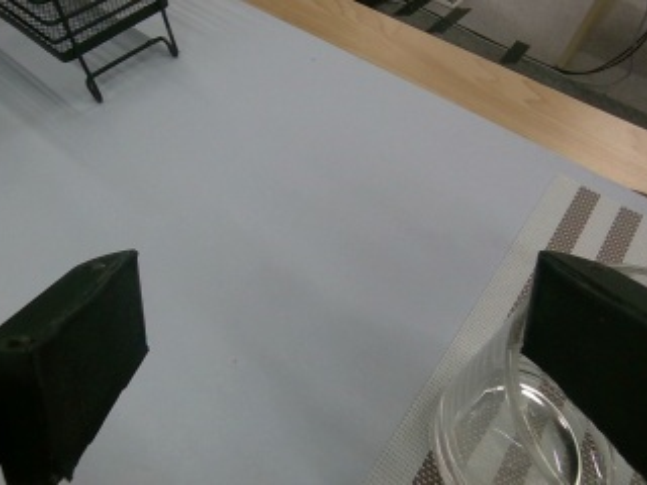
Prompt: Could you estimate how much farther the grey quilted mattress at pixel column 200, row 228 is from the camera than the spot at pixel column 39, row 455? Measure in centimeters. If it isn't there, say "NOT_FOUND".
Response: NOT_FOUND

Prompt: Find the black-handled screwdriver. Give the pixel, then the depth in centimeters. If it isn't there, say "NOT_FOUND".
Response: NOT_FOUND

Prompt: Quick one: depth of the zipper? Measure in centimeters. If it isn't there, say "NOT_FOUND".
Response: NOT_FOUND

